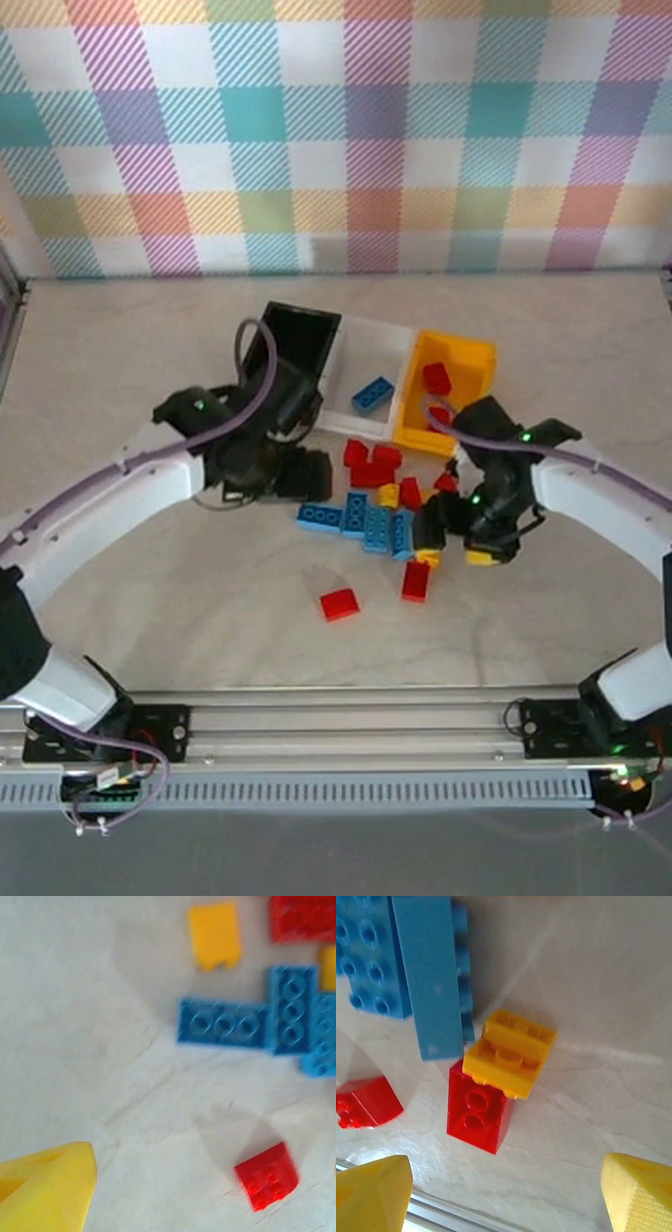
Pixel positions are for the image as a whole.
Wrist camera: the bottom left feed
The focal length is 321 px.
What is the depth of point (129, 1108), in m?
0.236
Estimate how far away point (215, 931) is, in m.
0.214
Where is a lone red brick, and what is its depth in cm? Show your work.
Position in the image: (267, 1175)
Edges: (244, 1190), (293, 1164)
Size in the image = √((293 - 244)² + (1190 - 1164)²) = 55 px
Physical size ≈ 4.4 cm
Distance from the camera = focal length × physical size / size in the image = 321 × 4.4 / 55 = 25.7 cm
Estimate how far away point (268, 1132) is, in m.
0.258
